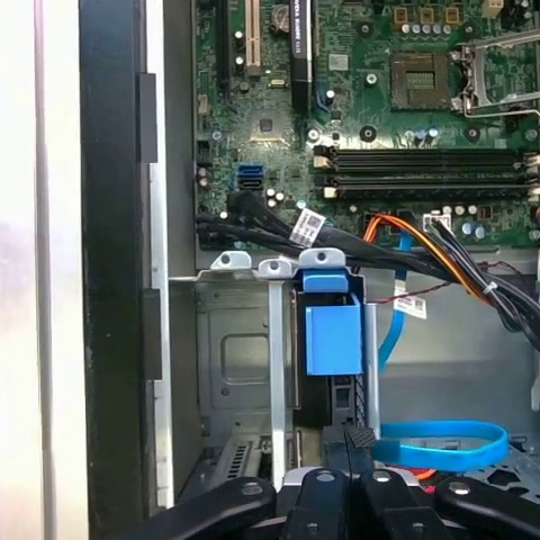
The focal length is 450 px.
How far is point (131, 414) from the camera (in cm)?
14.9
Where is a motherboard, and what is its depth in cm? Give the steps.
Location: (327, 115)
Endpoints: (196, 123), (538, 123)
Size in pixels = 538 - 196 = 342 px
Physical size ~ 24.2 cm
Distance = focal length * physical size / size in pixels = 450 * 24.2 / 342 = 31.8 cm
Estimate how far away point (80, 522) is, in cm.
31.5
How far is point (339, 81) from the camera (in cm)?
31.3
